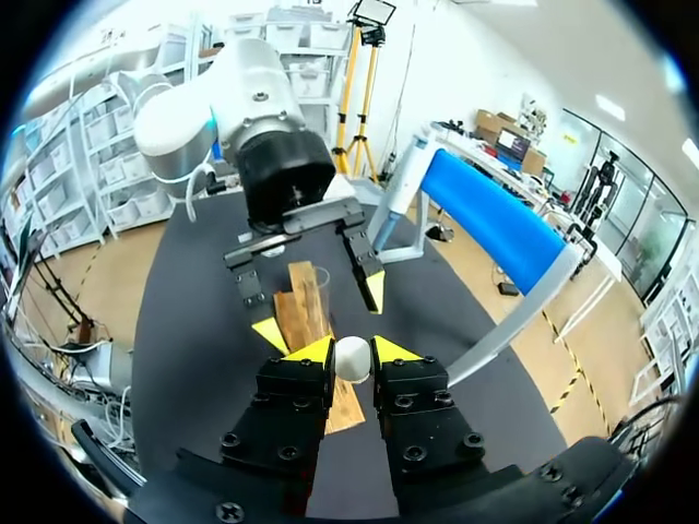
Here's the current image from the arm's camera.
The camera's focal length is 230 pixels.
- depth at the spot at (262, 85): 0.173 metres.
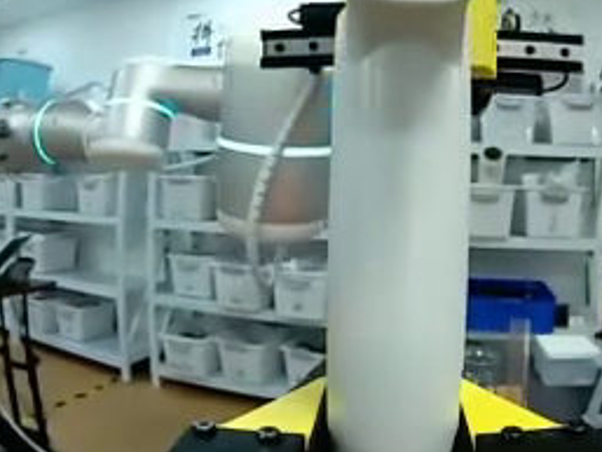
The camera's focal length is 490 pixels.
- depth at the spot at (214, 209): 2.635 metres.
